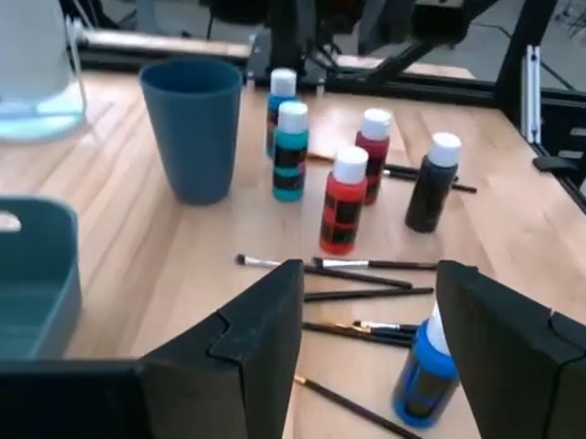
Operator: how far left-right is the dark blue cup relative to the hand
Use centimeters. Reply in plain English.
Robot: 12.8 centimeters to the left to line up with the dark blue cup.
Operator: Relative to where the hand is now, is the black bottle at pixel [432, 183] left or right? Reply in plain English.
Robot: Right for the black bottle at pixel [432, 183].
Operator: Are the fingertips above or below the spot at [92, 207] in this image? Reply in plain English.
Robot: In the image, the fingertips are below the spot at [92, 207].
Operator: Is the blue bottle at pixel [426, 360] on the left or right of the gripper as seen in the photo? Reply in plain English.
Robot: Looks like right.
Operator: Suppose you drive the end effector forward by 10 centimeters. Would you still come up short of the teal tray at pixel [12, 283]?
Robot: Yes.
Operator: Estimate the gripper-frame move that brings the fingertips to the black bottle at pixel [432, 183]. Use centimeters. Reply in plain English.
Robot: Using the gripper's own axes, the move from the fingertips to the black bottle at pixel [432, 183] is 7.8 centimeters to the right, 5.5 centimeters down and 27.5 centimeters forward.
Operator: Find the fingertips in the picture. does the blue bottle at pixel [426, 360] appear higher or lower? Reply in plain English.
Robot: The blue bottle at pixel [426, 360] is lower in the picture.
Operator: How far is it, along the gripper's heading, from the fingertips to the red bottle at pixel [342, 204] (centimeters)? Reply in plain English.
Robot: The red bottle at pixel [342, 204]: 22.9 centimeters.
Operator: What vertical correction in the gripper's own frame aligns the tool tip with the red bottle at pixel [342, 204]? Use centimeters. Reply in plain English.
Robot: For the arm to point straight at the red bottle at pixel [342, 204], its up/down shift in the end effector's frame is 5.9 centimeters down.
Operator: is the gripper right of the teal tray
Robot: Yes.
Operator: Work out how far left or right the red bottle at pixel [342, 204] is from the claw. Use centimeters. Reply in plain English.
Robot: 0.5 centimeters to the left or so.
